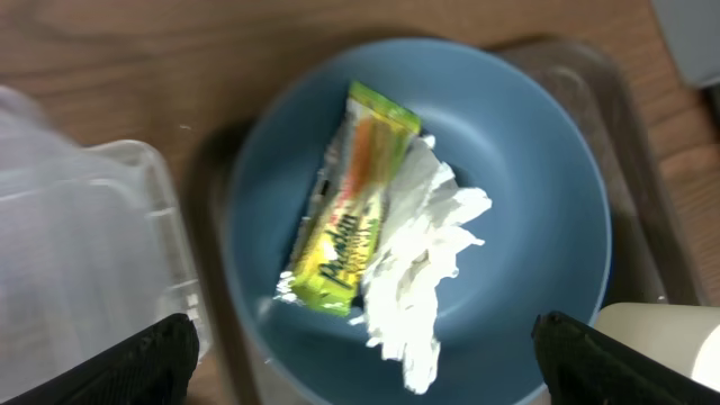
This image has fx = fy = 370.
The point at (x=505, y=277) and the point at (x=241, y=291): which one is nearer to the camera? point at (x=241, y=291)
Say the depth of the point at (x=430, y=151). Report lengths in inches. Number only. 8.7
Going by depth from the camera, is the point at (x=388, y=376) the nearer one relative to the point at (x=254, y=93)? Yes
